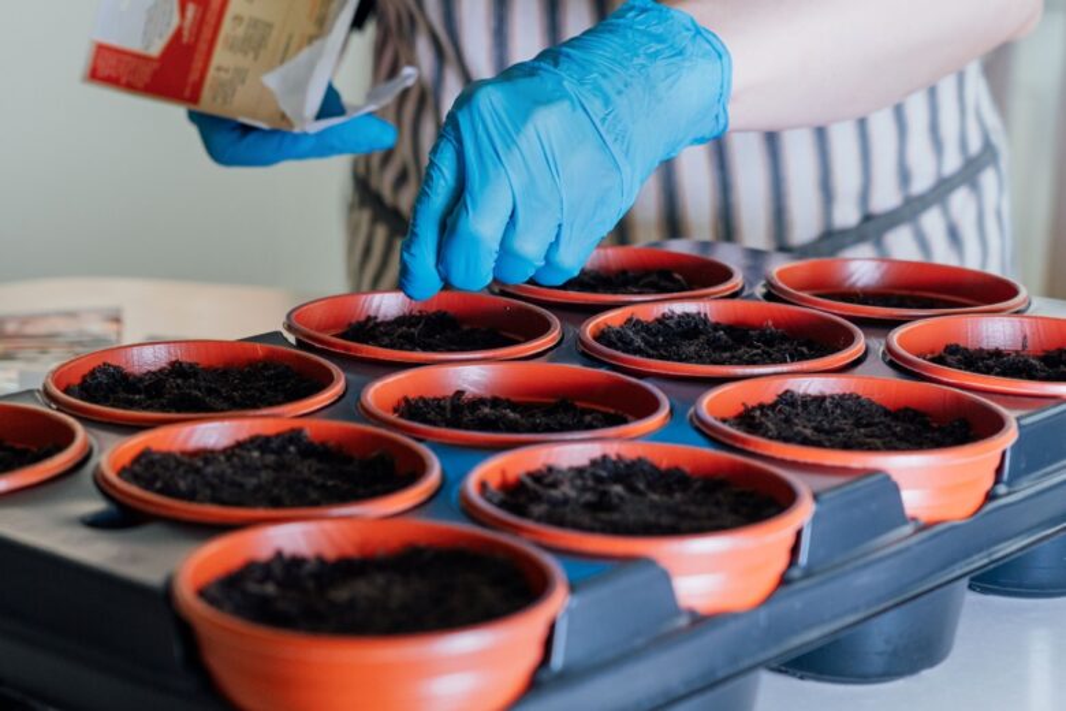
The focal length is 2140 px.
**Question:** Who is nearer to the camera, the pot rim at (368, 641) or the spot at (581, 95)?
**Answer:** pot rim at (368, 641)

**Question:** Which would the camera see as farther away: the spot at (462, 175) or the spot at (659, 521)?
**Answer:** spot at (462, 175)

**Question:** please estimate depth for the orange plastic pot at (684, 557)
I need it in mm.
**Answer:** 623

**Question:** What is the true 3D distance from the orange plastic pot at (684, 557) to the pot rim at (368, 641) in mm?
**Answer:** 118

**Question:** Tell me how far into the scene the spot at (37, 502) sits, measured from the camera. I need it in mm.
**Answer:** 659

